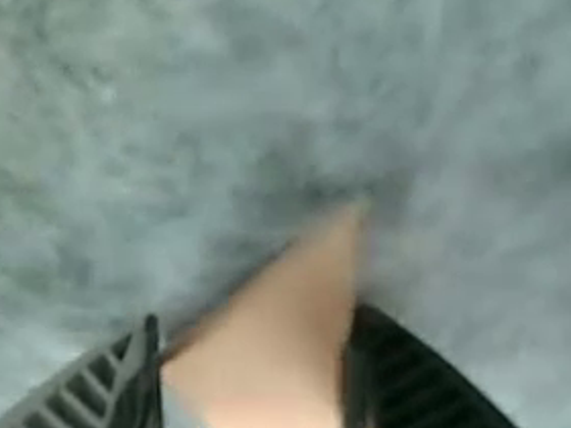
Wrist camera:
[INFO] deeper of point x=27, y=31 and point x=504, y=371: Point x=504, y=371
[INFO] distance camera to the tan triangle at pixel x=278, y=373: 11.8 centimeters
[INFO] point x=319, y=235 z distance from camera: 11.5 centimeters
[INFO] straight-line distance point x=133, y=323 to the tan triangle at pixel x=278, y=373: 2.0 centimeters
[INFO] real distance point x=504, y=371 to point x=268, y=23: 6.0 centimeters
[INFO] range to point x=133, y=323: 11.9 centimeters
